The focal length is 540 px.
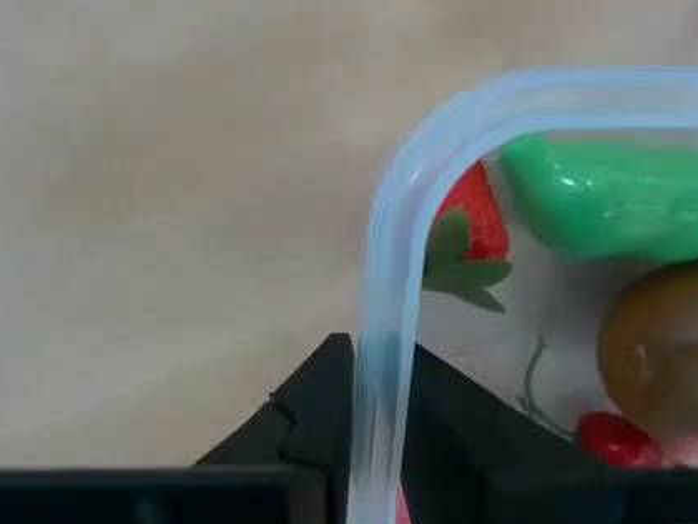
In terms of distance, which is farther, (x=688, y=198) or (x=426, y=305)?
(x=426, y=305)

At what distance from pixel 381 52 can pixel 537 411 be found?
12.4cm

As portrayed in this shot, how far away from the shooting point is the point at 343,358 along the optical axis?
0.304 feet

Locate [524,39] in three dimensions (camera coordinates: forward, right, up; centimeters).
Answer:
(14.0, 4.5, 5.7)

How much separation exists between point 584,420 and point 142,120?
6.39 inches

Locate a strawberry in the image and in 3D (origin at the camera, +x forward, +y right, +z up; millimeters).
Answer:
(469, 232), at (125, 27, 7)

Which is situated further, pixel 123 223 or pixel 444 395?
pixel 123 223

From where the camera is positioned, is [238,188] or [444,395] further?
[238,188]

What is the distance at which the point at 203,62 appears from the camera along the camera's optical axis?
0.409 ft

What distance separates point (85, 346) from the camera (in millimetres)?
144

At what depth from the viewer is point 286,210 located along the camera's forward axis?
14.2 centimetres

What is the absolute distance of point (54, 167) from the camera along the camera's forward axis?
125mm

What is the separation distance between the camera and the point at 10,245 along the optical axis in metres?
0.130

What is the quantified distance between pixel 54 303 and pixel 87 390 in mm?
28

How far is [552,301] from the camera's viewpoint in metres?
0.165

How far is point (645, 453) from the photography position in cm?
16.8

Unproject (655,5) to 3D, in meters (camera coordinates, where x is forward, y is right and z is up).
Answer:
(0.144, 0.080, 0.067)

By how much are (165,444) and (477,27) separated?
0.147 m
